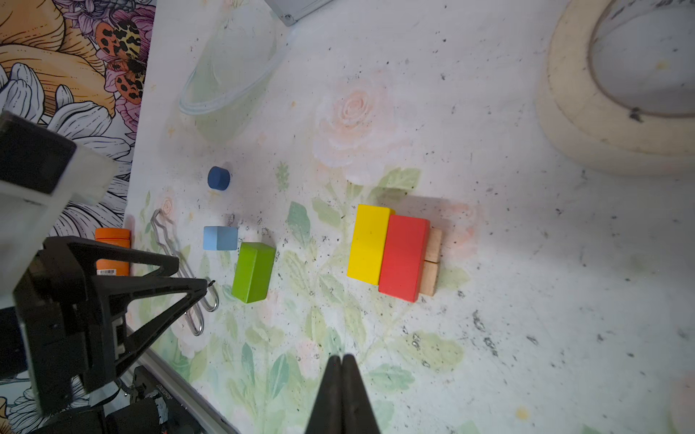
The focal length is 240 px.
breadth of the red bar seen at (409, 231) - 3 cm.
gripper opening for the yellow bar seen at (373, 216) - 3 cm.
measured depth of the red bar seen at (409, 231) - 19 cm.
